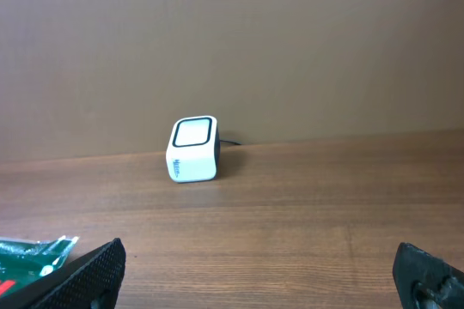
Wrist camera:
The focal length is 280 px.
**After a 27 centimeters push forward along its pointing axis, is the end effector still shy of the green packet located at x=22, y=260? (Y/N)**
N

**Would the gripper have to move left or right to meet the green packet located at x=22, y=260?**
left

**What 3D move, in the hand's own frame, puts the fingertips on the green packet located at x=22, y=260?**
left by 30.2 centimeters; down by 19.9 centimeters; forward by 18.9 centimeters

